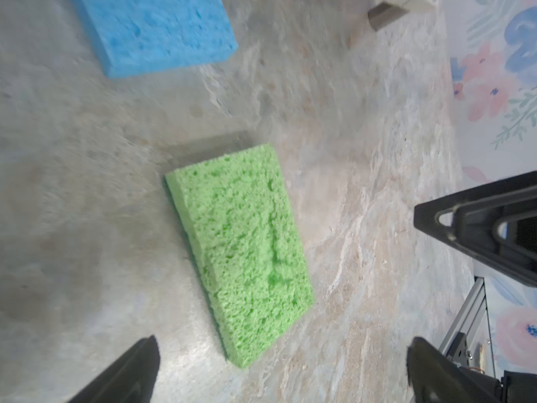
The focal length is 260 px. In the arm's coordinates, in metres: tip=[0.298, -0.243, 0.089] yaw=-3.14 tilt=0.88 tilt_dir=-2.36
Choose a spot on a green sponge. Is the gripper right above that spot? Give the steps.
Green sponge: pixel (230, 195)
Going straight down, the gripper lands at: (190, 306)
Gap right in the image ≈ 0.014 m
Gap up in the image ≈ 0.062 m
Image right, in the arm's axes = (cos(yaw), sin(yaw)) = (cos(-3.14), sin(-3.14)) = (-1.000, -0.002)
Image up, in the arm's axes = (-sin(yaw), cos(yaw)) = (0.002, -1.000)
Move = gap right × image right + gap up × image up = 0.014 × (-1.000, -0.002) + 0.062 × (0.002, -1.000) = (-0.014, -0.062) m
New position = tip + move = (0.298, -0.243) + (-0.014, -0.062) = (0.284, -0.305) m
Length of the move = √((-0.014)² + (-0.062)²) = 0.064 m
Lined up (within 0.02 m)? 0.064 ≥ 0.02, so no
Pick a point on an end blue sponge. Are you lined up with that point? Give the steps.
End blue sponge: pixel (152, 13)
Going straight down, the gripper lands at: (190, 306)
Gap right in the image ≈ -0.034 m
Gap up in the image ≈ 0.146 m
Image right, in the arm's axes = (cos(yaw), sin(yaw)) = (cos(-3.14), sin(-3.14)) = (-1.000, -0.002)
Image up, in the arm's axes = (-sin(yaw), cos(yaw)) = (0.002, -1.000)
Move = gap right × image right + gap up × image up = -0.034 × (-1.000, -0.002) + 0.146 × (0.002, -1.000) = (0.034, -0.146) m
New position = tip + move = (0.298, -0.243) + (0.034, -0.146) = (0.332, -0.389) m
Length of the move = √(0.034² + (-0.146)²) = 0.150 m
Lined up (within 0.02 m)? 0.150 ≥ 0.02, so no
